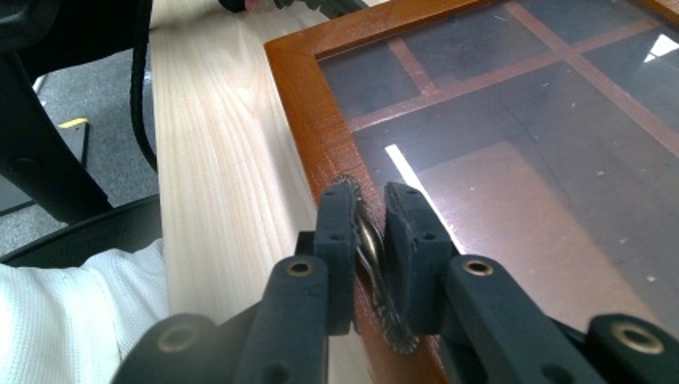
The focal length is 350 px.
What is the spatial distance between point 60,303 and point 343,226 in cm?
27.5

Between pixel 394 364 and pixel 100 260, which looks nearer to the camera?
pixel 394 364

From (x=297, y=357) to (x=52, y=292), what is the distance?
300 millimetres

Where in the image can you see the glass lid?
(521, 144)

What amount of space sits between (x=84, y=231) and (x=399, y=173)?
0.386 meters

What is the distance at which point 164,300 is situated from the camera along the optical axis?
0.257 metres

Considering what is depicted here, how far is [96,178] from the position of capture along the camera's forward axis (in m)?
1.130

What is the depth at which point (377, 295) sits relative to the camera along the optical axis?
0.092 m

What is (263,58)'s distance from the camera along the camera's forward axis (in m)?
0.273

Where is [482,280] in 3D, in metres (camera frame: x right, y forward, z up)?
(0.027, 0.066, -0.017)

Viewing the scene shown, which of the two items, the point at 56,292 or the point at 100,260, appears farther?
the point at 100,260

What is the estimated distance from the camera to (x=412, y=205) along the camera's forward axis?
91 millimetres

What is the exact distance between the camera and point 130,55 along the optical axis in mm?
1474

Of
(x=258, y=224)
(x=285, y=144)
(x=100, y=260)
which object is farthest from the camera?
(x=100, y=260)

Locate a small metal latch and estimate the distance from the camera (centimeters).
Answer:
(370, 244), 9.7 centimeters

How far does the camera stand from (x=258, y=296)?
0.572ft

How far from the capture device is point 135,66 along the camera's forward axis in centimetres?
32.6

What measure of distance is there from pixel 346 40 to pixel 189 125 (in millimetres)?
128

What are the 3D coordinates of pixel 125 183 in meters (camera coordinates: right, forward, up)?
(-0.678, 1.101, 0.027)
